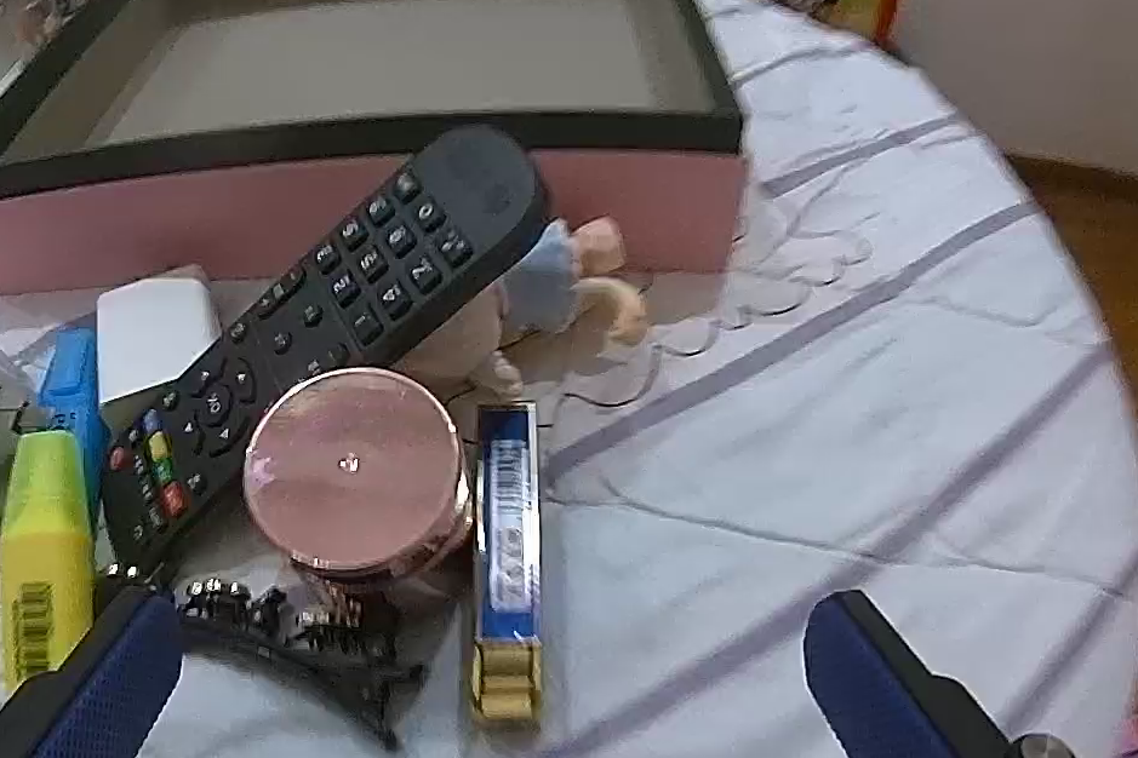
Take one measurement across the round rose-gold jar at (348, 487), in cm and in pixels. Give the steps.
Physical span: about 4.6 cm
Edge pixels: (244, 487), (472, 487)
Span in the image = 472 - 244 = 228 px
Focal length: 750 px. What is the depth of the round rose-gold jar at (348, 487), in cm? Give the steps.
Distance = focal length * physical span / span in the image = 750 * 4.6 / 228 = 15.1 cm
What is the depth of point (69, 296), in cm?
25.3
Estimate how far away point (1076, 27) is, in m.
1.040
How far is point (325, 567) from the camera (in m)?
0.137
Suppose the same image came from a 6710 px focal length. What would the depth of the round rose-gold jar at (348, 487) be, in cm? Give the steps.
Distance = focal length * physical span / span in the image = 6710 * 4.6 / 228 = 135.4 cm
